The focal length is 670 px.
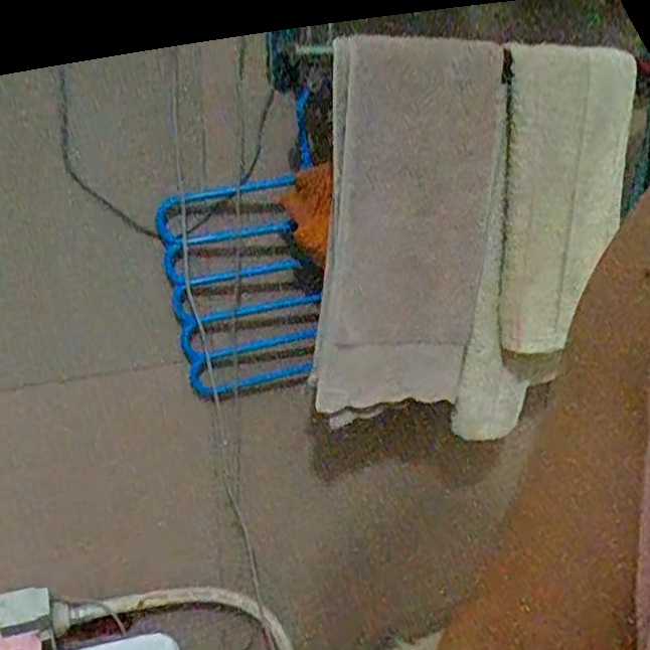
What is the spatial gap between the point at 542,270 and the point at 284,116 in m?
0.299

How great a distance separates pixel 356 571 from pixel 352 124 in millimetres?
621

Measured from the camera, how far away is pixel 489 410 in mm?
733

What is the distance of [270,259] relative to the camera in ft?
2.227

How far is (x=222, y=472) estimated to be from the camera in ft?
2.471

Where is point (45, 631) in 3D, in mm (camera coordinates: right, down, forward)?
(-287, 314, 683)

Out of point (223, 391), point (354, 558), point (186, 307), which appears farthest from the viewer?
point (354, 558)

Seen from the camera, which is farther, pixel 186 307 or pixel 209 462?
pixel 209 462

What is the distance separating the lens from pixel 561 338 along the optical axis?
0.703 meters

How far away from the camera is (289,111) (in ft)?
2.099

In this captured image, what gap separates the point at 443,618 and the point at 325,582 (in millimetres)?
215

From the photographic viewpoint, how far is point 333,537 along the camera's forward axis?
34.37 inches

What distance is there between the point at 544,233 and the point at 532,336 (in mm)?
106

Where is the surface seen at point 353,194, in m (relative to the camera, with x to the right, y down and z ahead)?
(0.024, -0.110, 0.562)

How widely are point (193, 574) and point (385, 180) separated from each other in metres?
0.510

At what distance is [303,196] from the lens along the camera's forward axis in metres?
0.645

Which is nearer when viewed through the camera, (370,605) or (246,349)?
(246,349)

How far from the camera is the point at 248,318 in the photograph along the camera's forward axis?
70.9 centimetres

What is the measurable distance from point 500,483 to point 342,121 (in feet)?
1.916

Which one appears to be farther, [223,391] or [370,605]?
[370,605]

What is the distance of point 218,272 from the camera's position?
2.149ft

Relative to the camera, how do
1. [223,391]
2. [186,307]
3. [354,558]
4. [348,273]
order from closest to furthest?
[348,273]
[186,307]
[223,391]
[354,558]

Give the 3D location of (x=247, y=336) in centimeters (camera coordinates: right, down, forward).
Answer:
(-8.4, 1.2, 71.7)
